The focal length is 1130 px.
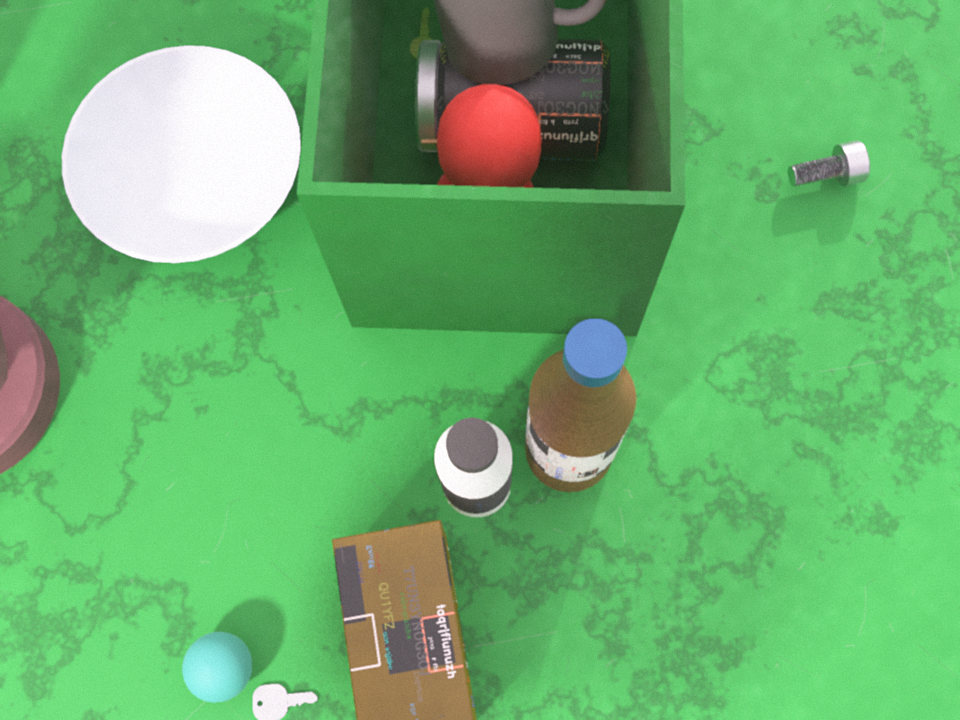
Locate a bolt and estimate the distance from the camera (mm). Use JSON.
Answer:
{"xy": [839, 166], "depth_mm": 798}

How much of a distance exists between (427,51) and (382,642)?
0.390m

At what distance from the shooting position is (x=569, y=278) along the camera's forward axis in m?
0.684

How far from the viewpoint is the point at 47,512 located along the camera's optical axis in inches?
29.94

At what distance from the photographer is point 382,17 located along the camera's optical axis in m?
0.849

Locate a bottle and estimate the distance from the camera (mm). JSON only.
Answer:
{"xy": [474, 467], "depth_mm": 637}

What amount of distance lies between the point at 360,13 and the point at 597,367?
1.082ft

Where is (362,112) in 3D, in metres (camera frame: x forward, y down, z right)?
(0.760, -0.167, -0.079)

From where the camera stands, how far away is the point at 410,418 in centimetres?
77.4

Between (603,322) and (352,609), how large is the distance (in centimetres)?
24.4

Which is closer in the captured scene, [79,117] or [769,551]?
[769,551]

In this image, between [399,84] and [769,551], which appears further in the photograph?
[399,84]

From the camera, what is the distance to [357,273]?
0.690 meters

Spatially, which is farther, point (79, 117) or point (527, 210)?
point (79, 117)

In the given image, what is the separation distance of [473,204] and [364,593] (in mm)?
243

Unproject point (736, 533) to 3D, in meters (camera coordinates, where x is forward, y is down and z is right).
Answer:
(0.747, 0.115, 0.170)

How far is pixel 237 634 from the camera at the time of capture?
735 millimetres

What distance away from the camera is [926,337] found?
783mm

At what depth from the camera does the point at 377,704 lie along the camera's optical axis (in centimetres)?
64.9
